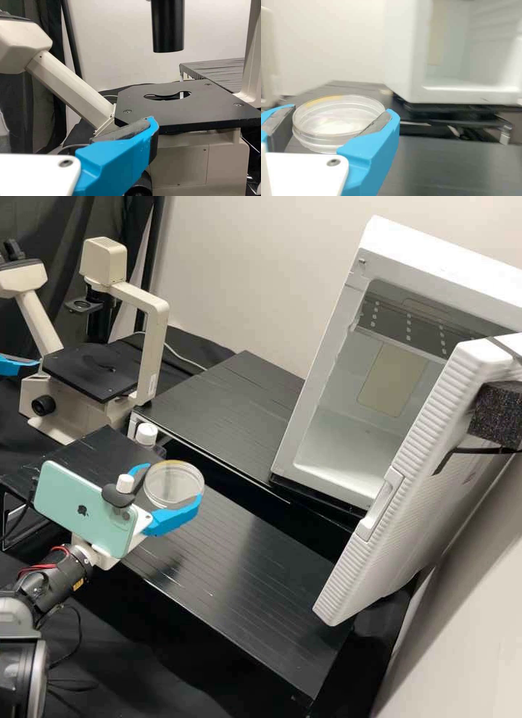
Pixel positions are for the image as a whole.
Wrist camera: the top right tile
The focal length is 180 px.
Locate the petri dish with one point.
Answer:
(333,141)

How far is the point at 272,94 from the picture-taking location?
443 mm

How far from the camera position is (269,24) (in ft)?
1.330
